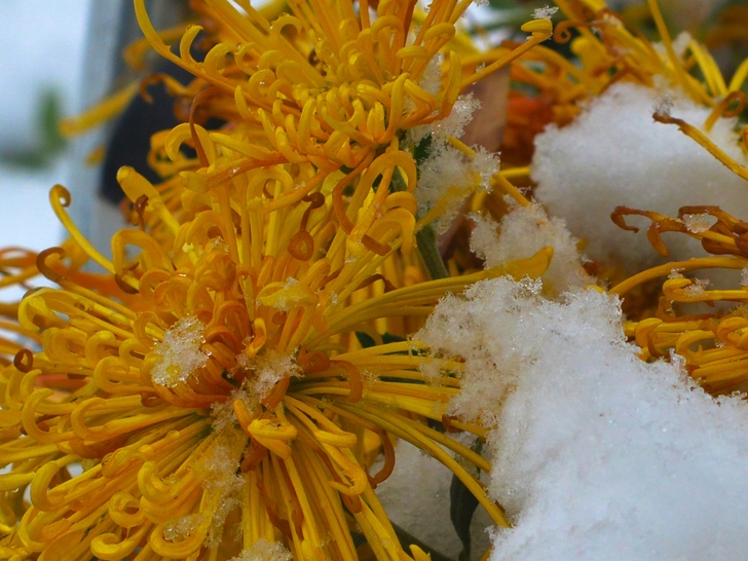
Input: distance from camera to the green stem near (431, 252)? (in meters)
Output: 0.355 meters
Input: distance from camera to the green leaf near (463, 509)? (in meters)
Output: 0.343 meters
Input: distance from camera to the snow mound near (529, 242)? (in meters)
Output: 0.354 meters
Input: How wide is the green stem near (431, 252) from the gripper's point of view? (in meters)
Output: 0.005 meters
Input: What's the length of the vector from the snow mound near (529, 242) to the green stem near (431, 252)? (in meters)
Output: 0.024 meters
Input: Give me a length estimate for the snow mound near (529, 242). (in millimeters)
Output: 32 millimeters
